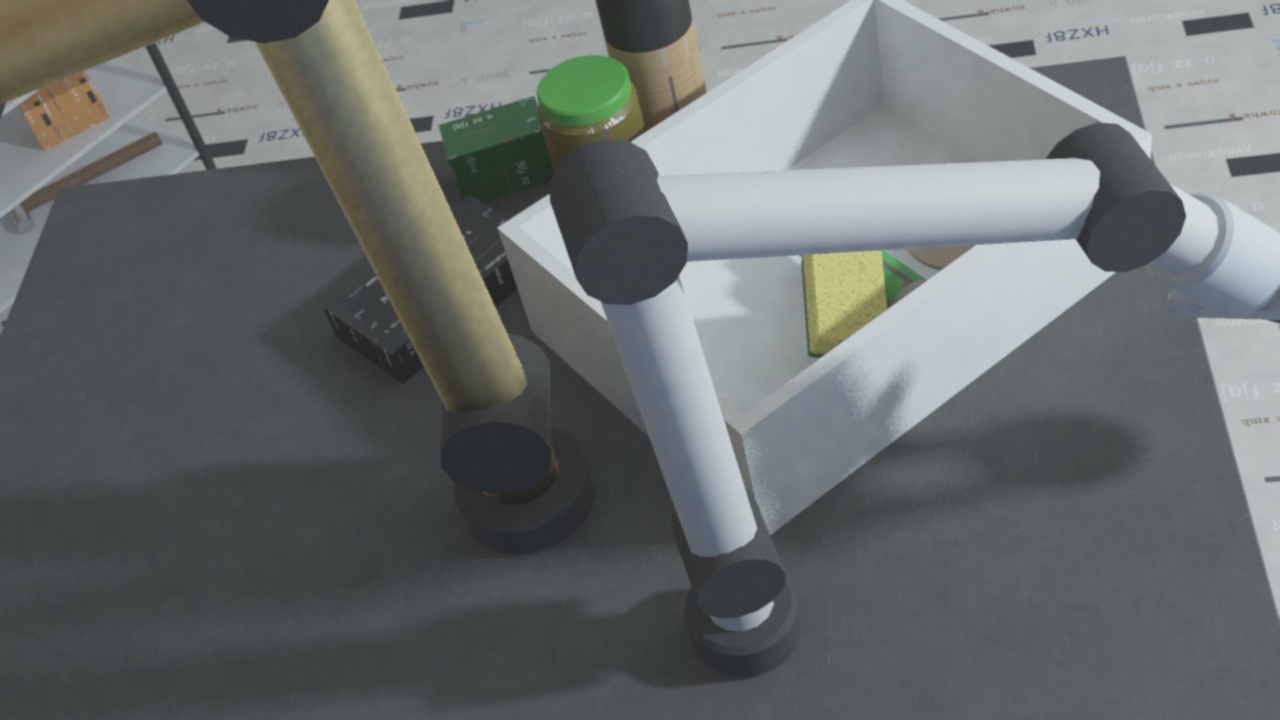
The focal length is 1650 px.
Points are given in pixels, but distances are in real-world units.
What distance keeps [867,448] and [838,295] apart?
4.54 inches

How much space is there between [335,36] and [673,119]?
1.548 feet

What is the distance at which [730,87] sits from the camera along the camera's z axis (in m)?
1.35

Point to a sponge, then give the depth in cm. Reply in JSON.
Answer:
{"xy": [840, 297], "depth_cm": 122.2}

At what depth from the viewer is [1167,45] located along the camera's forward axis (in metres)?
2.74

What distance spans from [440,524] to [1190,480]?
1.799 feet

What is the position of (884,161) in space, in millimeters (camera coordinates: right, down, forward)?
(213, -173, 1432)

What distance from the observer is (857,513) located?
118.9cm

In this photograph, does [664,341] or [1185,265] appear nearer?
[664,341]

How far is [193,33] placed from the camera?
3302mm

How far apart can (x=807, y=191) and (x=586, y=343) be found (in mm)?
434

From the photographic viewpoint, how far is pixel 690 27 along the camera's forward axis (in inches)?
53.84

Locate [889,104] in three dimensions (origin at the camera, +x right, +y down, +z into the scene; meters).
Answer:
(0.224, -0.229, 1.475)

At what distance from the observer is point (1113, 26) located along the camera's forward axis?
110.14 inches

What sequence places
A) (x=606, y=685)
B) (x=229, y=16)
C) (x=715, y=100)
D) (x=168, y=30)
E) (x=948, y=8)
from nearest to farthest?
(x=229, y=16) → (x=168, y=30) → (x=606, y=685) → (x=715, y=100) → (x=948, y=8)

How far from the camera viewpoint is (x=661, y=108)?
139.7 centimetres

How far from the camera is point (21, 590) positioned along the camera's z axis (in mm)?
1285
